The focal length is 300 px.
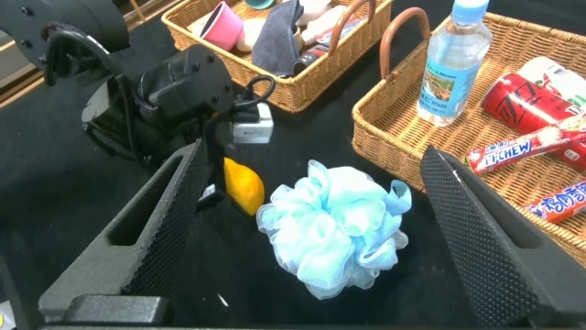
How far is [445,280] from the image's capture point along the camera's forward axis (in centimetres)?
32.3

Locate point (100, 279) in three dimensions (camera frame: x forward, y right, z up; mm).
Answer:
(69, -45, -26)

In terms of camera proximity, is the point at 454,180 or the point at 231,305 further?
the point at 231,305

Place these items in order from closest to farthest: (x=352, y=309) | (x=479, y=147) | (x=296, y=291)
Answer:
1. (x=352, y=309)
2. (x=296, y=291)
3. (x=479, y=147)

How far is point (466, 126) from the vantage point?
16.99 inches

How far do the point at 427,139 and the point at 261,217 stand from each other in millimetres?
270

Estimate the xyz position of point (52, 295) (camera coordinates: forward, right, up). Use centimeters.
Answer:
(6.6, -5.4, -2.9)

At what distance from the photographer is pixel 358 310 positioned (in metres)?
0.321

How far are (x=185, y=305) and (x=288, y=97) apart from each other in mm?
330

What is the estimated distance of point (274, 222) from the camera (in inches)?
12.36

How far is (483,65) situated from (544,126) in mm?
179

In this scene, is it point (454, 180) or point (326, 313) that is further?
point (326, 313)

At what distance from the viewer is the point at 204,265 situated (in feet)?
1.243

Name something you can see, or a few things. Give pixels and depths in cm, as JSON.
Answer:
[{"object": "puff", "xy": [334, 229], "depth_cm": 28.0}, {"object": "pear", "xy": [242, 185], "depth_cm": 37.0}]

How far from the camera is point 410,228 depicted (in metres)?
0.361

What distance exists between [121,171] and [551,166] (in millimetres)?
625

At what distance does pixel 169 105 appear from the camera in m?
0.249

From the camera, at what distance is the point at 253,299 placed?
34.6 centimetres
